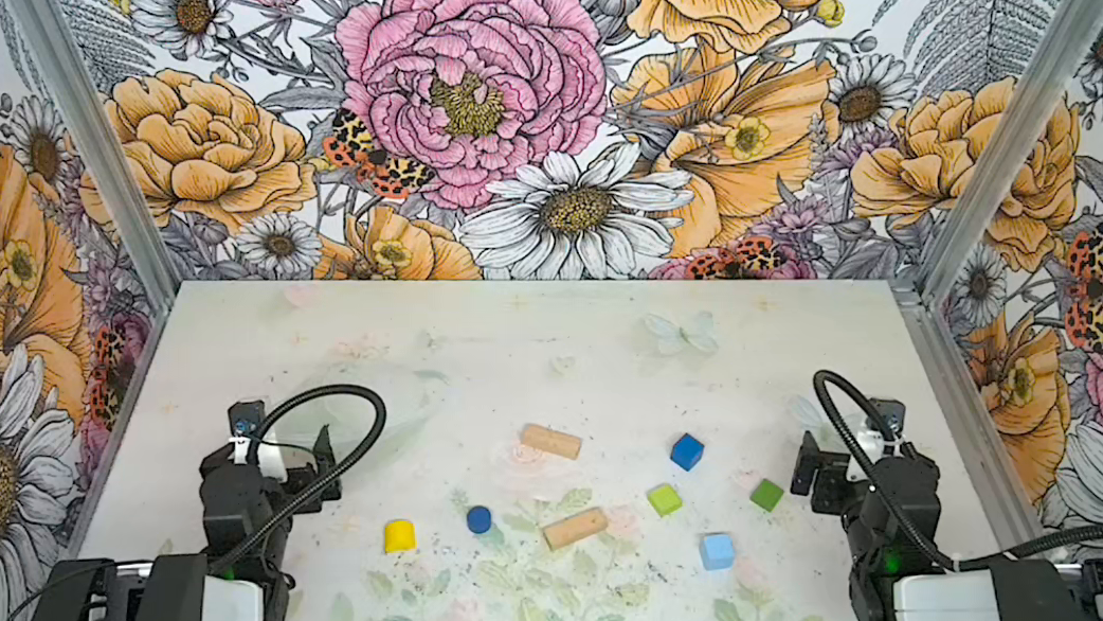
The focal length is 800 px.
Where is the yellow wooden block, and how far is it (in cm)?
(399, 535), 96.0 cm
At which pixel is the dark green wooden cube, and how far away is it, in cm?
(767, 493), 100.9 cm
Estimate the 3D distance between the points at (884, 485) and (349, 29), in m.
0.771
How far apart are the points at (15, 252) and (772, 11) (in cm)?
90.8
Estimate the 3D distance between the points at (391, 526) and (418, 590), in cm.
8.8
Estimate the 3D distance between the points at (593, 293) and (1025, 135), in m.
0.605
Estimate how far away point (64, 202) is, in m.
0.992
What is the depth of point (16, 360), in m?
0.896
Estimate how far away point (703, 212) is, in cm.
117.1
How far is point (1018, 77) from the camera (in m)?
1.019
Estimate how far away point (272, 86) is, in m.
1.007
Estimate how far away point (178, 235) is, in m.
1.187
